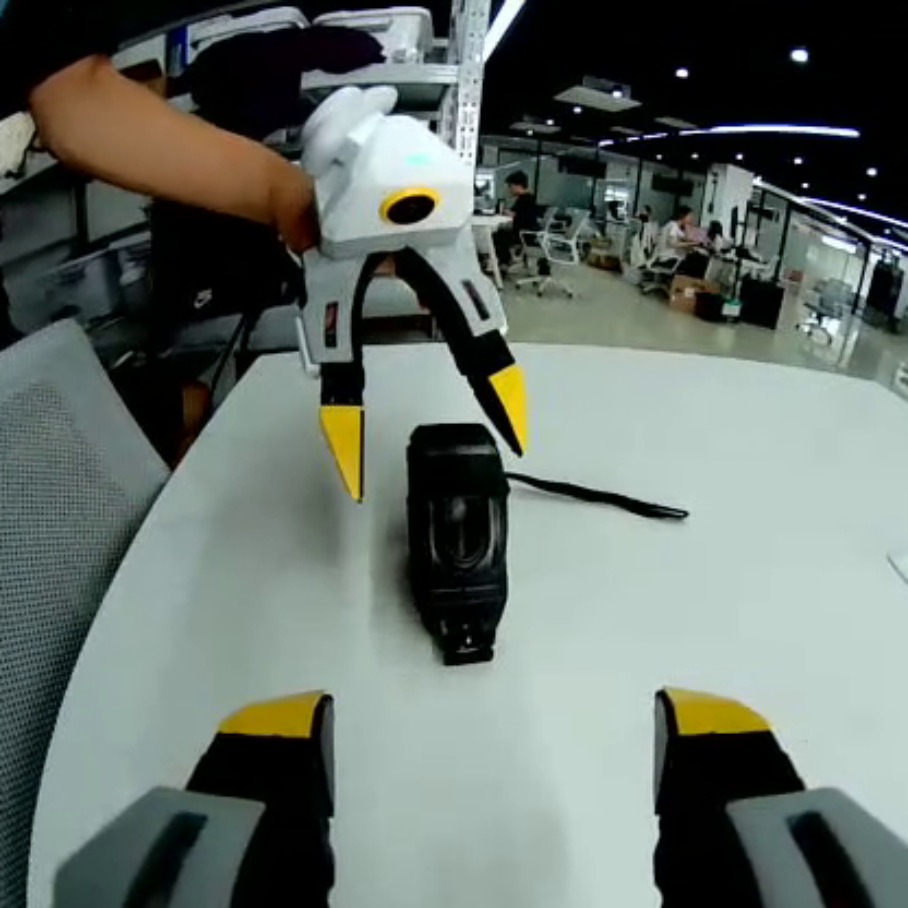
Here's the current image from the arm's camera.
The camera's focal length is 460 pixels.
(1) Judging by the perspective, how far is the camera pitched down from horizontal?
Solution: Roughly 32°.
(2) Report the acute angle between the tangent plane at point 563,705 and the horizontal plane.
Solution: Roughly 0°.
